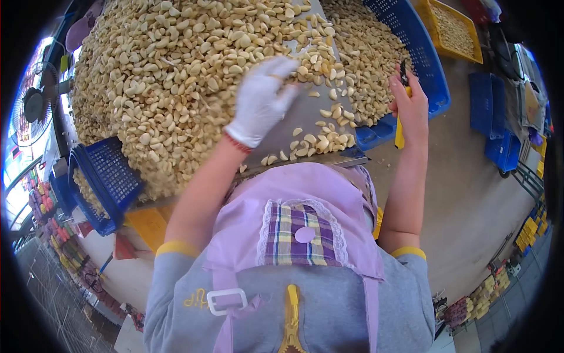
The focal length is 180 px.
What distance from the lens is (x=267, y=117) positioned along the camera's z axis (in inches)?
10.33

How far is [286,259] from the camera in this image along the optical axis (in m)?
0.149

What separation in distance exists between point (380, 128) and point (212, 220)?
21.08 inches

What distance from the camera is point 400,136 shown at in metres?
0.298

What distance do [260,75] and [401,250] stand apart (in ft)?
1.181

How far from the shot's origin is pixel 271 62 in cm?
24.0

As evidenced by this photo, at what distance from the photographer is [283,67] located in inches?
9.52

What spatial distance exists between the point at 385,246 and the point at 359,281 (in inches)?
8.27

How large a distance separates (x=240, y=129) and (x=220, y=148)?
0.046 m

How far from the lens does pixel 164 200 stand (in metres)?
0.474

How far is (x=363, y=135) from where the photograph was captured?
45.8 cm

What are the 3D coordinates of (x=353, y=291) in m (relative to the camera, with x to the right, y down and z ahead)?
(0.073, 0.116, 0.150)

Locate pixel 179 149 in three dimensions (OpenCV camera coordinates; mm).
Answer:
(-231, -65, 353)

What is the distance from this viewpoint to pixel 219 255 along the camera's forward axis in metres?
0.177

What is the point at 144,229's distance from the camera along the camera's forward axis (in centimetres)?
105.6

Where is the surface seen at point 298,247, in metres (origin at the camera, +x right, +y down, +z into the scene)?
(0.015, 0.064, 0.162)

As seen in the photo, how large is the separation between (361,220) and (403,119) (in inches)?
7.14

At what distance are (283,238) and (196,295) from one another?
120 millimetres
